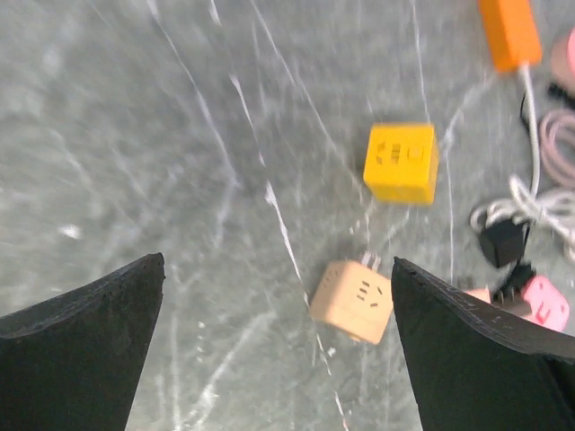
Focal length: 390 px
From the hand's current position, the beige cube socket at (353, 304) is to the right.
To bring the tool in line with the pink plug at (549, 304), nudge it right.
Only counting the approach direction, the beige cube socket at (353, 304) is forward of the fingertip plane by 7.1 cm.
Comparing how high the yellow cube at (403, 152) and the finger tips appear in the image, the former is higher.
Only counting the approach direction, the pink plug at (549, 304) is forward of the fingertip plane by 12.6 cm.
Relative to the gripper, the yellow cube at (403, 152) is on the right.
